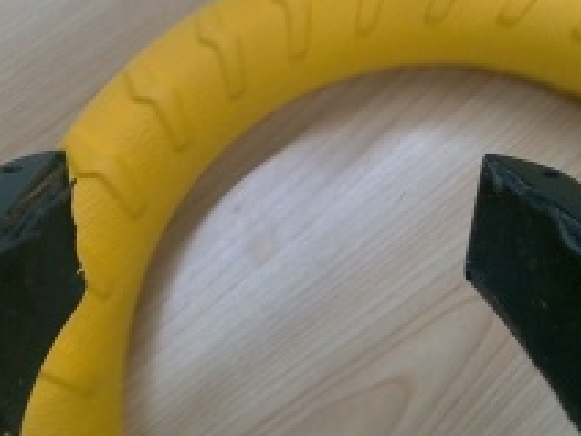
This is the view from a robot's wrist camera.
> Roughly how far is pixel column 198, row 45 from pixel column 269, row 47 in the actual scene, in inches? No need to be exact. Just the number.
1
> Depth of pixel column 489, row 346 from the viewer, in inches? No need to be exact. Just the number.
8
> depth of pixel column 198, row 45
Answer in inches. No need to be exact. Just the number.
7
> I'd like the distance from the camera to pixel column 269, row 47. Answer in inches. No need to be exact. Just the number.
8
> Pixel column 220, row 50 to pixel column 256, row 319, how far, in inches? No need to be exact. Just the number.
3
